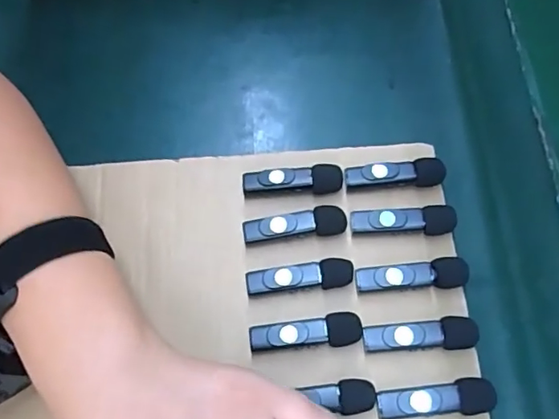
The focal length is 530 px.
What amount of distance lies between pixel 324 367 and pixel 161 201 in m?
0.151

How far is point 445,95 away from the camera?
37.2cm

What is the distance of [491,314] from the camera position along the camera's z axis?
32.2 cm

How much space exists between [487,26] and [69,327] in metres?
0.353

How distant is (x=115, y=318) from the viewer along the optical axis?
0.249 meters

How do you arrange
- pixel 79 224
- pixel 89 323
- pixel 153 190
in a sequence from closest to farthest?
1. pixel 89 323
2. pixel 79 224
3. pixel 153 190

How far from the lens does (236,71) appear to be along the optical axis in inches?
15.61

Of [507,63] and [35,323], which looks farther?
[507,63]

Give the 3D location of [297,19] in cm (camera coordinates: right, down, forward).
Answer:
(1.4, -15.1, 41.7)

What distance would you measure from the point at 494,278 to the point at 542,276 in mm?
34

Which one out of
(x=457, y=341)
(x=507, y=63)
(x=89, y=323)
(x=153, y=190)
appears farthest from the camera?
(x=507, y=63)

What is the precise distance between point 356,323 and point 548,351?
0.120 m

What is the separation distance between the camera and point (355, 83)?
38.7 cm

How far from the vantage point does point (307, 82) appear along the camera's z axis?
39.1cm

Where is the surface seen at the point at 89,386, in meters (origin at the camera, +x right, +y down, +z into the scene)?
(-0.084, 0.078, 0.231)

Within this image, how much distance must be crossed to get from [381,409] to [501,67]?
0.259m

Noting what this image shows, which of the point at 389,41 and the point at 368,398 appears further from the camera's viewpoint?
the point at 389,41

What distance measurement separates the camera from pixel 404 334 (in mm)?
300

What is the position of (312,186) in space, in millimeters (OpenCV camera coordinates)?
(21, -15, 343)

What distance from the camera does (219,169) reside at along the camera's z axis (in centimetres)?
35.6

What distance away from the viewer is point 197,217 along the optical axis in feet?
1.140

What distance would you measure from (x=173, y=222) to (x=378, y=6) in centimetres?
23.0

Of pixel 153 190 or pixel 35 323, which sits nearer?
pixel 35 323
